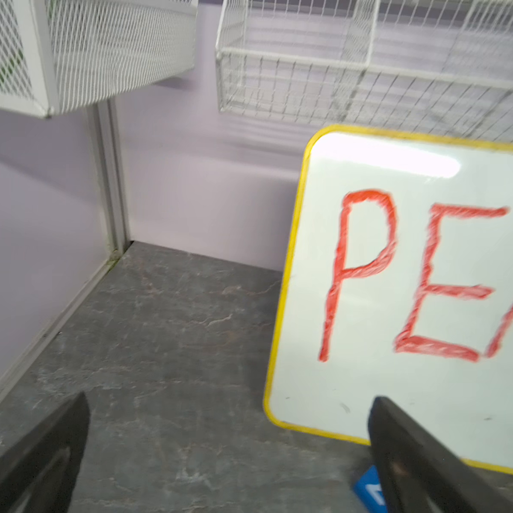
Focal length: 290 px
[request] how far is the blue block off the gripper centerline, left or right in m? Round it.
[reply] Right: 0.14 m
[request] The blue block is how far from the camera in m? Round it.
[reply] About 0.26 m
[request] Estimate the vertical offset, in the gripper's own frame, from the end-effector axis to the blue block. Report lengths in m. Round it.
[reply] Down: 0.21 m
